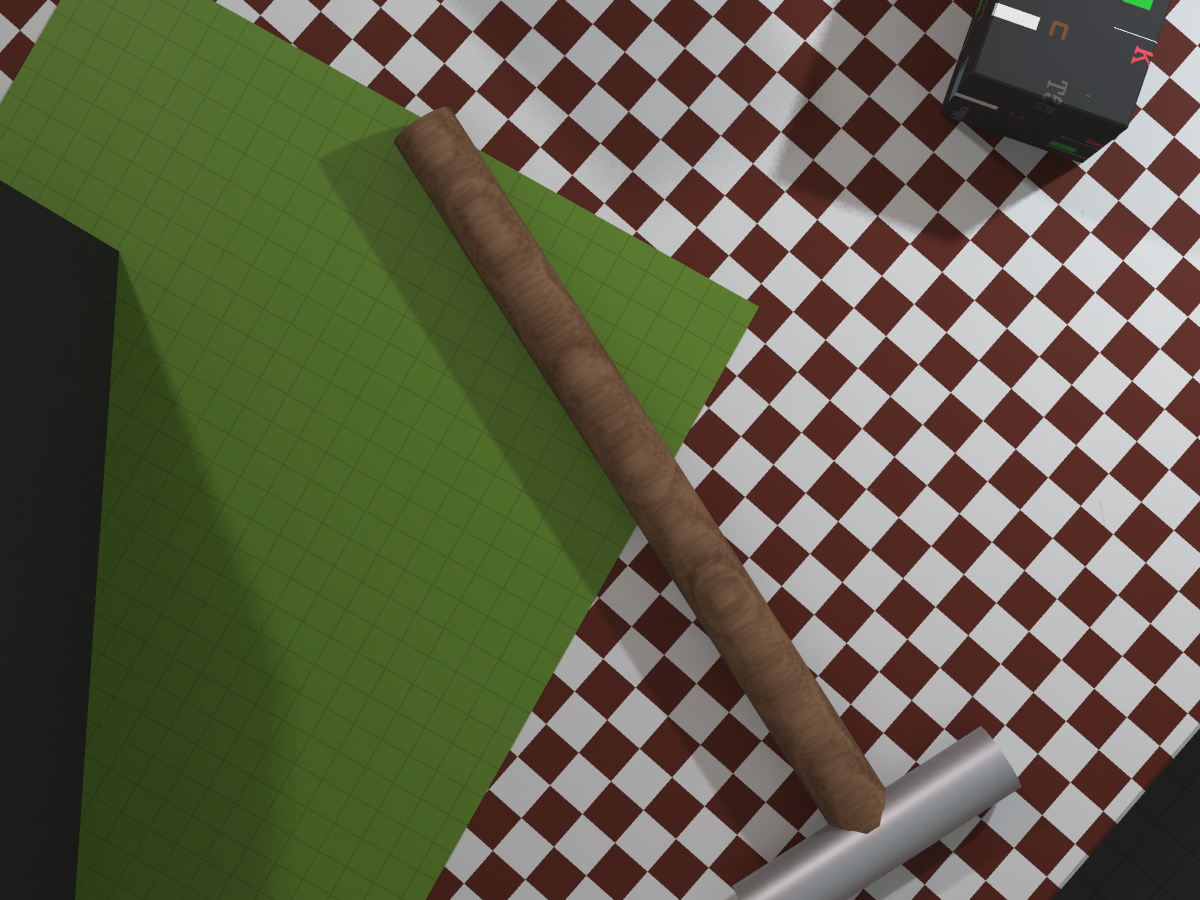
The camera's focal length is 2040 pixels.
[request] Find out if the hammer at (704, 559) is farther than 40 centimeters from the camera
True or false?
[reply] true
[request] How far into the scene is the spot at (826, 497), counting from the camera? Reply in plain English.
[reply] The distance from the camera to the spot at (826, 497) is 77.8 centimeters.
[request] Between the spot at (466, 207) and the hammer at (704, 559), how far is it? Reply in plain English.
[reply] The distance of the hammer at (704, 559) from the spot at (466, 207) is about 15.7 centimeters.
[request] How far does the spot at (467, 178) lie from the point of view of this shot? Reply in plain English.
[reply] Measured from the camera, the spot at (467, 178) is 75.7 centimeters away.
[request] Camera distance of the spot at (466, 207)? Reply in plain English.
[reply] From the viewpoint of this photo, the spot at (466, 207) is 75.6 centimeters away.
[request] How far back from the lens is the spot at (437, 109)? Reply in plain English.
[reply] Along the camera's viewing axis, the spot at (437, 109) is 76.0 centimeters out.
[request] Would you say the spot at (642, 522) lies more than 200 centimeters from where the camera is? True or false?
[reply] false
